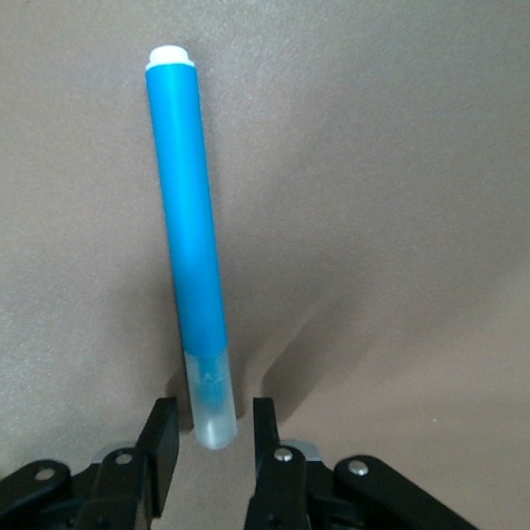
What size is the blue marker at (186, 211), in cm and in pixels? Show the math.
Physical span ≈ 12.9 cm
Edge pixels: (168, 45), (214, 448)
Span in pixels = sqrt((214 - 168)^2 + (448 - 45)^2) = 406 px
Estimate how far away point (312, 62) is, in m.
0.14
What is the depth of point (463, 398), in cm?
16.7
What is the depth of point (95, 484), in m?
0.10
